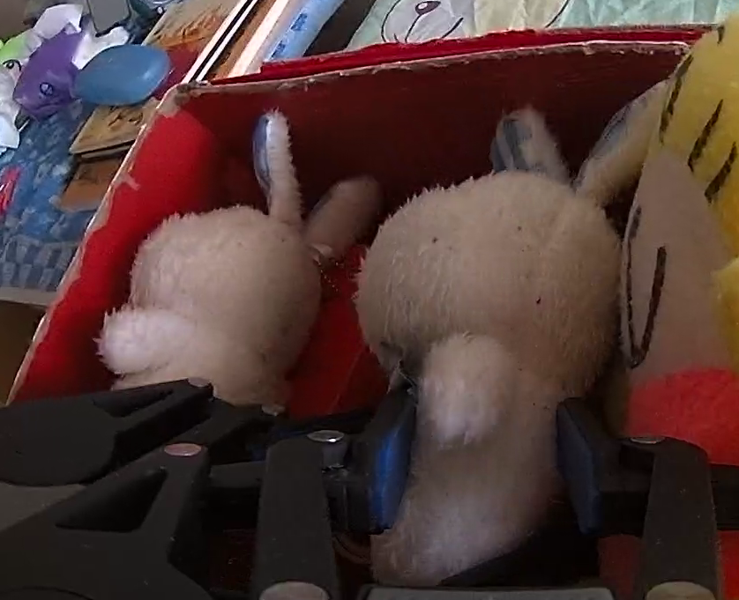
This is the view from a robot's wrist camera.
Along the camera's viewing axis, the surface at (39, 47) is 29 in out.
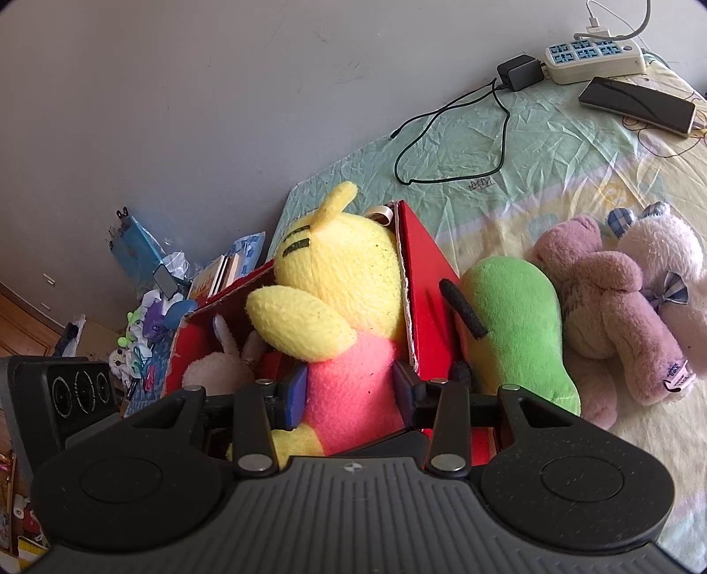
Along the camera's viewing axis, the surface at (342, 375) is 5 in out.
